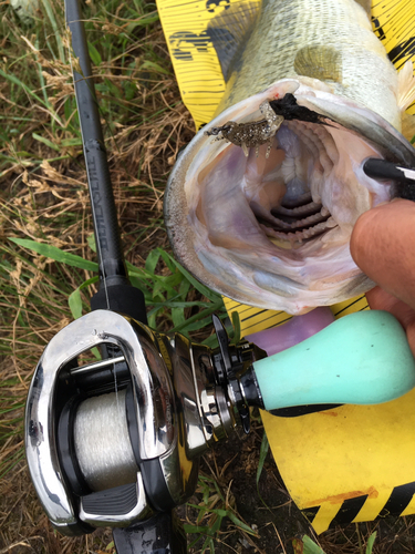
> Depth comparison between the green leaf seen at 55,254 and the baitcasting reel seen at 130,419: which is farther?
The green leaf.
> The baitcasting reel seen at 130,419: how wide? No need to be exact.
84 millimetres.
